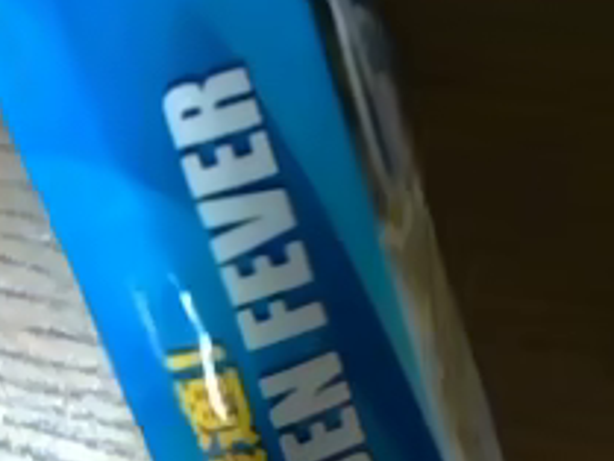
distance from camera to the blue box seen at (x=280, y=403) (meters):
0.07
the surface at (x=22, y=207) observed depth (meters):
0.18
the surface at (x=580, y=10) distance from lens (meters):
0.16
the surface at (x=542, y=315) z-depth (meters):
0.17
lens-to-surface at (x=95, y=418) distance (meters):
0.19
the surface at (x=580, y=10)–the blue box seen at (x=280, y=403) distance (meters):
0.12
farther from camera (the surface at (x=92, y=201) vs the surface at (x=500, y=198)):
surface at (x=500, y=198)
camera depth of the surface at (x=245, y=333) (meters):
0.06
